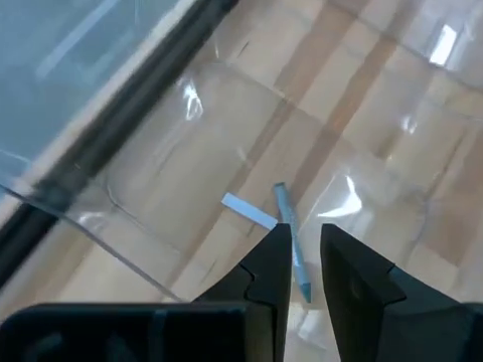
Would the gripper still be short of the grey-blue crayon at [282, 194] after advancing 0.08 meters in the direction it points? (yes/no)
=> yes
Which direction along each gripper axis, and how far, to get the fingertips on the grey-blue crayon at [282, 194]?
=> 0.010 meters to the left; 0.038 meters down; 0.138 meters forward
